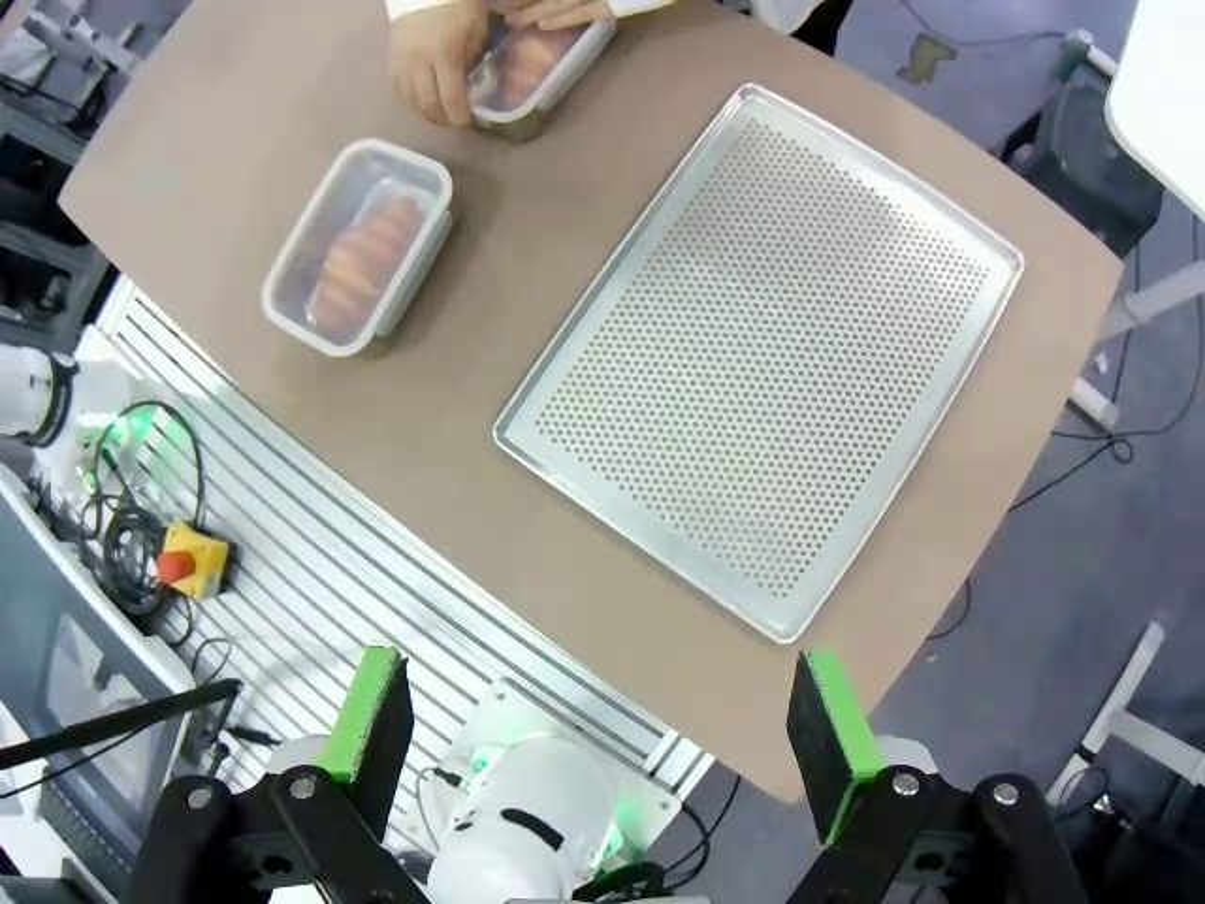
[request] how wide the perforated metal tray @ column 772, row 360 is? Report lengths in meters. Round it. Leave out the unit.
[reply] 0.31
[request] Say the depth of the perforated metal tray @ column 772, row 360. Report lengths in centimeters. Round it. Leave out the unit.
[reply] 55
